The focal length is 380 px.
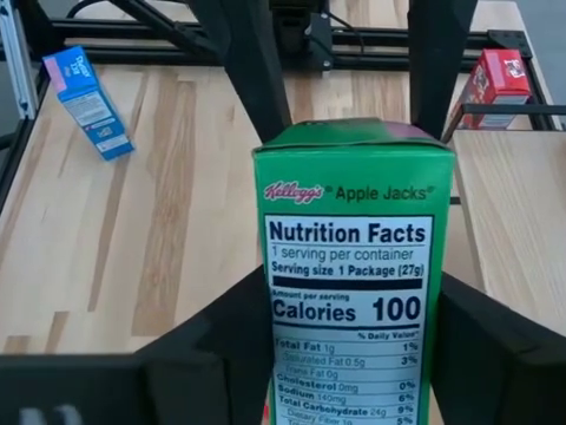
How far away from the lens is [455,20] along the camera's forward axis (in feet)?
0.32

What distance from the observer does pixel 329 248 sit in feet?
0.27

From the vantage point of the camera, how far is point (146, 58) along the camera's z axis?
1.981 ft

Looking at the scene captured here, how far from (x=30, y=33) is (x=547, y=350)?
0.71m

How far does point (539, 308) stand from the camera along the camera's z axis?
29.1 centimetres

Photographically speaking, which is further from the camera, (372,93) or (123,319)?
(372,93)

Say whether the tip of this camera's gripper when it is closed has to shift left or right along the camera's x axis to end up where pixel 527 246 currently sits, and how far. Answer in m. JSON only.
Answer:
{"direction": "right", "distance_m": 0.193}

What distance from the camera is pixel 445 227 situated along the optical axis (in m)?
0.08

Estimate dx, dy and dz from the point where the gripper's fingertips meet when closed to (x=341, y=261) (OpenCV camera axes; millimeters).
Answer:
(-5, -9, -25)

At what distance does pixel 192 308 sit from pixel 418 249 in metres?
0.40

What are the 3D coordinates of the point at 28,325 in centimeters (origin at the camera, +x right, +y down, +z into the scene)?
(-28.0, 12.5, 43.7)

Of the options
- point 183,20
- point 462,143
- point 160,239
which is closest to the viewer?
point 462,143

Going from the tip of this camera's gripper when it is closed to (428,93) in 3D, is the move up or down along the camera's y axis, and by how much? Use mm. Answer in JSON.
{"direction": "up", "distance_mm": 53}

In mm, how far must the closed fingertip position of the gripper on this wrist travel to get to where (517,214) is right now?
293

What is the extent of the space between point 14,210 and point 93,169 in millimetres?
105

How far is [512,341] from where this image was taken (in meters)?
0.06

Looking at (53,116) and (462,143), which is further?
(53,116)

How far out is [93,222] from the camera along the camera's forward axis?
49.2cm

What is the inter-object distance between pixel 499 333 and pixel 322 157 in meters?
0.05

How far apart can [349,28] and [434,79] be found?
0.58 metres

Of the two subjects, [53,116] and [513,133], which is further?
[53,116]

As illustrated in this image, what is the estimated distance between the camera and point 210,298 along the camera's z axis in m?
0.45

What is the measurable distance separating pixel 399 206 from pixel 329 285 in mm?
23

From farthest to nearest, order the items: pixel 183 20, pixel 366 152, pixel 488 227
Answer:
pixel 183 20 > pixel 488 227 > pixel 366 152

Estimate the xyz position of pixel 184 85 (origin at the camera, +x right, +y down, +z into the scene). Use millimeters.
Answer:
(-148, -192, 592)

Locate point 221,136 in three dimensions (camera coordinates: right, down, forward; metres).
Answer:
(-0.086, -0.107, 0.549)

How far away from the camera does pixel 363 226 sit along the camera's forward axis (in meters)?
0.08
